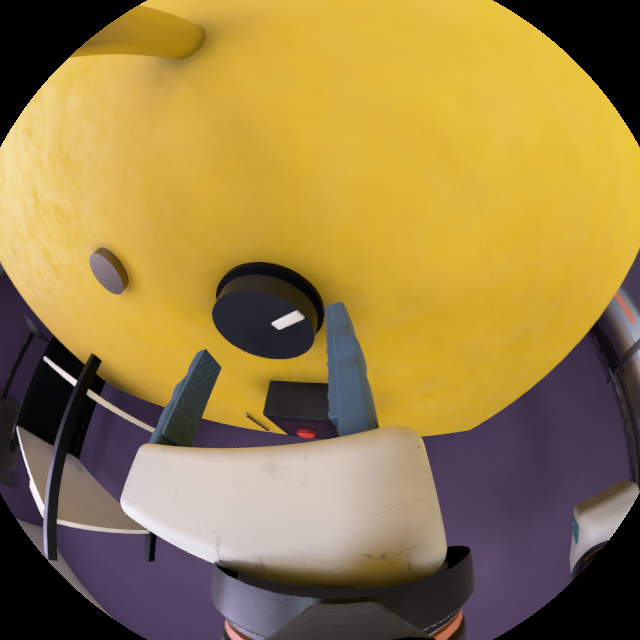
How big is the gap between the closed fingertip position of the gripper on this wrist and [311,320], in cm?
1.6

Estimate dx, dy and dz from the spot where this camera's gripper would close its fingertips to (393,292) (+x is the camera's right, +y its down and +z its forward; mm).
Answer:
(46, -20, 12)

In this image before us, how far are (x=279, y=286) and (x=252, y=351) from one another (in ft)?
0.246

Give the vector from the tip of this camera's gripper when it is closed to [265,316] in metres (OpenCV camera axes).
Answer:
(-0.043, -0.002, 0.009)

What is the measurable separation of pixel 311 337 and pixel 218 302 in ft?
0.232

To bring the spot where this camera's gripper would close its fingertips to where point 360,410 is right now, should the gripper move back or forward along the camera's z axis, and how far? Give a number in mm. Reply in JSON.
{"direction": "back", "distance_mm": 71}

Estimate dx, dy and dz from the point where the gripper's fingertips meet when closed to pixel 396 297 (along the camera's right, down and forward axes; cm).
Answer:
(4.9, -1.6, 1.5)

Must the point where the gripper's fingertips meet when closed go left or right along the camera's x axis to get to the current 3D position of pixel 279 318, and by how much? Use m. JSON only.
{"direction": "left", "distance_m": 0.034}

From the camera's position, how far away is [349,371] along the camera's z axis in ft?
0.267

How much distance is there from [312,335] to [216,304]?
0.235ft

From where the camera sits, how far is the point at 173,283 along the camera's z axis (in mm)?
161

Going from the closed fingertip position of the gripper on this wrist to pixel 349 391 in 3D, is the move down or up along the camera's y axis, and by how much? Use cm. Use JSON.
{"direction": "down", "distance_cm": 2.5}

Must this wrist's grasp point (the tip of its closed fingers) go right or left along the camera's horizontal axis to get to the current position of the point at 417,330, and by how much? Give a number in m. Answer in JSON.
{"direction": "right", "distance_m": 0.078}

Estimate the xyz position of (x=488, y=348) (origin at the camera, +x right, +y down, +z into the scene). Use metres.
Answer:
(0.183, 0.031, 0.188)

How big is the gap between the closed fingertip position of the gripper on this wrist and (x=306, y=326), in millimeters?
20

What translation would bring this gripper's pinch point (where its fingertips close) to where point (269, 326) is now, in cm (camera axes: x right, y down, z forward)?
(-4.2, 0.5, 1.6)

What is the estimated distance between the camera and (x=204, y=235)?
0.125 metres

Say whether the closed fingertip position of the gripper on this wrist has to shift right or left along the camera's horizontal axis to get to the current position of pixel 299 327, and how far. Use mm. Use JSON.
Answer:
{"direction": "left", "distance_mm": 21}

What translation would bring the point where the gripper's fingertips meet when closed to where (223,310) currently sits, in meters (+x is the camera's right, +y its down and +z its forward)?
(-0.075, -0.007, 0.008)

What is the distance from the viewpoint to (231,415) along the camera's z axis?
1.634 feet
